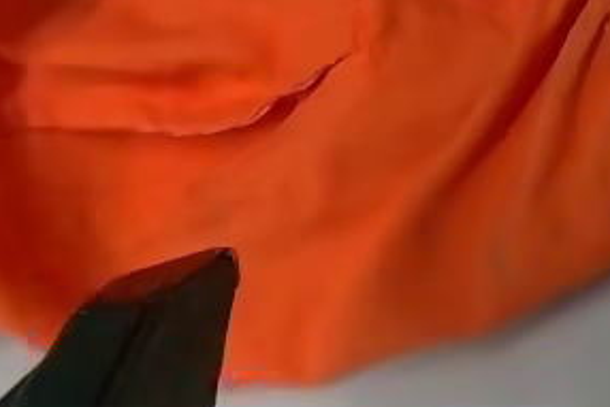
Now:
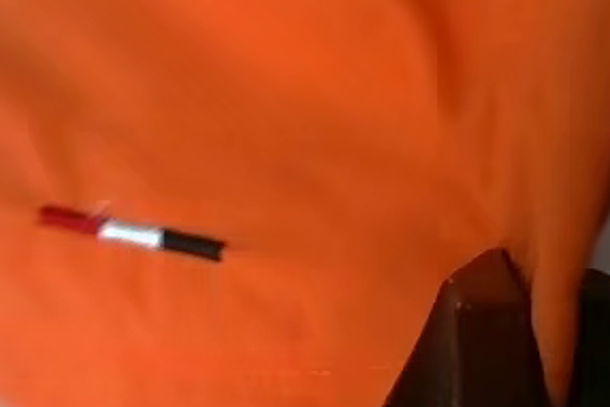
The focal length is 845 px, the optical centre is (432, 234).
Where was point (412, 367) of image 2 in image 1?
on the gripper
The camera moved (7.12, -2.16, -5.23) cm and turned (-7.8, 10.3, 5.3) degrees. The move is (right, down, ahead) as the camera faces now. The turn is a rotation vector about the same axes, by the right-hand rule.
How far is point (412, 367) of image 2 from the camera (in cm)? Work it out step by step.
In image 1: it moves with the camera, so can't triangulate
Estimated depth ≈ 7.3 cm
